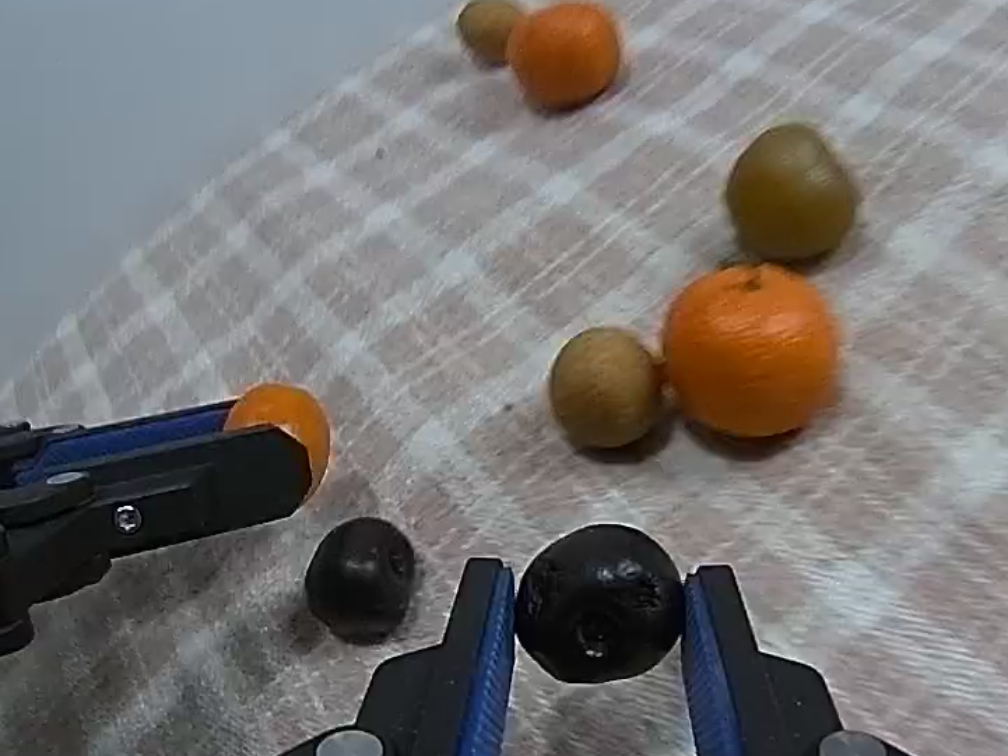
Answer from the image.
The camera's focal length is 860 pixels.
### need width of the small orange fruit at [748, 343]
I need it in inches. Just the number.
1.4

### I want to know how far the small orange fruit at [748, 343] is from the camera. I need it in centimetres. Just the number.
16.4

